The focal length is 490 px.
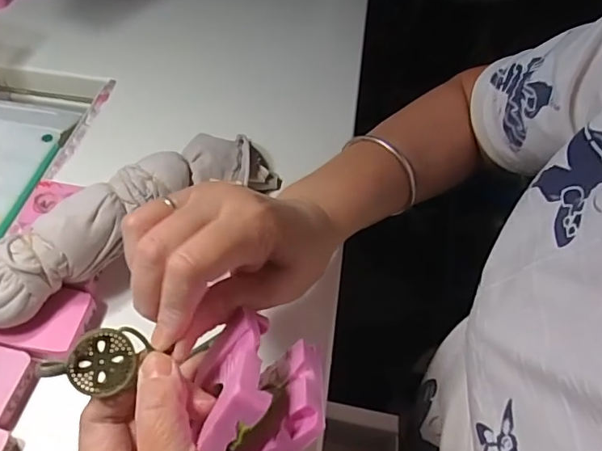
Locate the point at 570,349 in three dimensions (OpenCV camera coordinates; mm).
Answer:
(124, 57, 243)

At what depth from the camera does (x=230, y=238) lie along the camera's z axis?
21.4cm

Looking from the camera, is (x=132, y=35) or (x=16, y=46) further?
(x=132, y=35)

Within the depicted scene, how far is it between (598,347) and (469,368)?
0.259 feet

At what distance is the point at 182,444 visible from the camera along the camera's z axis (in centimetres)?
19.9

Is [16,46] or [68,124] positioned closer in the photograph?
[68,124]

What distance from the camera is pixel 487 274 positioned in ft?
1.024

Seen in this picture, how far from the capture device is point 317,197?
30.4 centimetres

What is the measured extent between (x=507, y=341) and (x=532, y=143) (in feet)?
0.450

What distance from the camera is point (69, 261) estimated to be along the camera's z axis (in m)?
0.305

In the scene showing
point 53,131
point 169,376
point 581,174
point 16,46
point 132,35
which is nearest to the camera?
point 169,376

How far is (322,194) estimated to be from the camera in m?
0.307

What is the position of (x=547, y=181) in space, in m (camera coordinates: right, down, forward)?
(0.138, -0.026, 0.289)

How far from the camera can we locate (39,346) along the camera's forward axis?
0.304 meters

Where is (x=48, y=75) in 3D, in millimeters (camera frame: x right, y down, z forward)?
(-272, -161, 498)

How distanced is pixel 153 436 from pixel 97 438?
40mm

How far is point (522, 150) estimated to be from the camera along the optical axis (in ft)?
1.129

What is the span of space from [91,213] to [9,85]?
29.5 centimetres

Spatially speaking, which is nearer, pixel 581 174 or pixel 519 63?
pixel 581 174

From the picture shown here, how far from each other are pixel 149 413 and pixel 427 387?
8.95 inches

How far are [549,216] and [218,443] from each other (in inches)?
8.44

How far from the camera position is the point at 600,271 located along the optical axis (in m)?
0.244

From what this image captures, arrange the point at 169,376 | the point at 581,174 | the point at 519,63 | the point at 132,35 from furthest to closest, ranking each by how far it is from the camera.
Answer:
1. the point at 132,35
2. the point at 519,63
3. the point at 581,174
4. the point at 169,376
